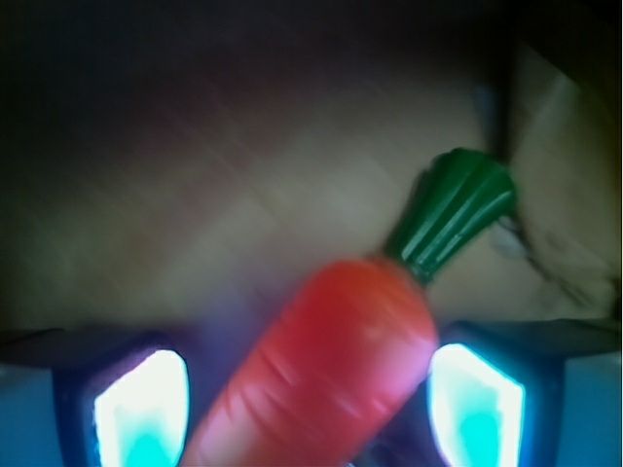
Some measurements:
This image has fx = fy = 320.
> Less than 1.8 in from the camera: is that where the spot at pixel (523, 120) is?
No.
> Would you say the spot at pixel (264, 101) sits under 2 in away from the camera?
No.
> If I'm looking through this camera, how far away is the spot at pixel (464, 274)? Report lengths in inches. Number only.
3.3
